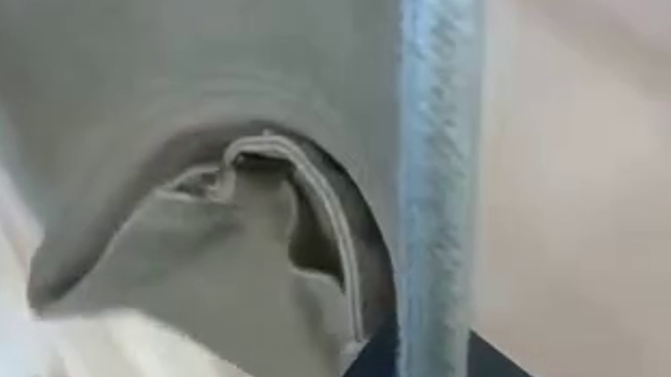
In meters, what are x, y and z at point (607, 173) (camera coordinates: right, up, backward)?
(0.086, 0.005, -0.216)

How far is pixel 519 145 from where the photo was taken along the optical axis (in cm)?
23.7

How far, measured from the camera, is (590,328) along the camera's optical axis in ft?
0.68

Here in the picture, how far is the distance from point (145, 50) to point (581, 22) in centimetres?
14.5

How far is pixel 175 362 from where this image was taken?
0.31 meters

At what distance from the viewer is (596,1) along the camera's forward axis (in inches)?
9.17

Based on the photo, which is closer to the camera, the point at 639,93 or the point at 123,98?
the point at 123,98

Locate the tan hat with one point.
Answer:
(310, 76)

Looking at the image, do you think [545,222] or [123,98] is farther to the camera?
[545,222]

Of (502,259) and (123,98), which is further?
(502,259)

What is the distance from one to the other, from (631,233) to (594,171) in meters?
0.02

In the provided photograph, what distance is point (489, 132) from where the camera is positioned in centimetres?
24.5

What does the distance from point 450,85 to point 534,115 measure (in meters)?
0.18

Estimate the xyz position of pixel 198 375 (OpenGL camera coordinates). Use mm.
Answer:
(-59, -82, -304)

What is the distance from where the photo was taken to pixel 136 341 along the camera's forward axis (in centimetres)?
33.4

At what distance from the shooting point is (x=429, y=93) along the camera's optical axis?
0.07m

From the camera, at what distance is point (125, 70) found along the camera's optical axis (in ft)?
0.55
